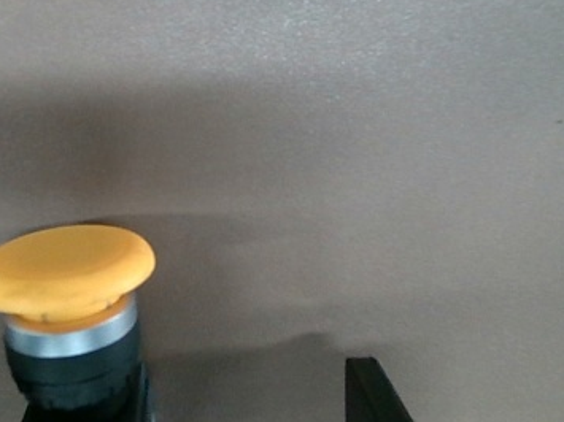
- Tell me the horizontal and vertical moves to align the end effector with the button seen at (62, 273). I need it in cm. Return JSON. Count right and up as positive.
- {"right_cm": -2.0, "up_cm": 3.7}
